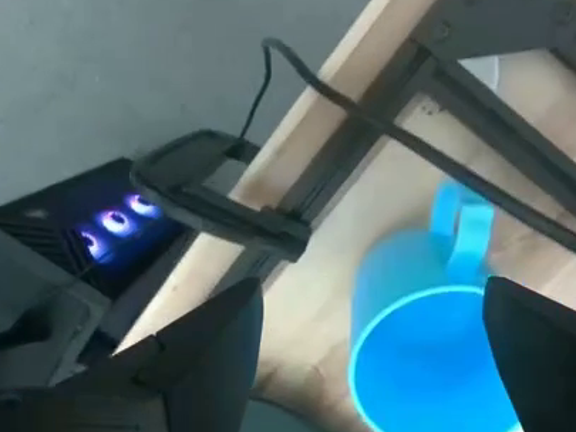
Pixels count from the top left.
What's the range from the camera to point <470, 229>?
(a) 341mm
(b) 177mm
(b)
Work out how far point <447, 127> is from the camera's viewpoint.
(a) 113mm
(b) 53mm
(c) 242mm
(c)
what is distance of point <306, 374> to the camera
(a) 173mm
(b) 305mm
(b)
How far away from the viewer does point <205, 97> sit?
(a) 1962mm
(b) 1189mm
(b)
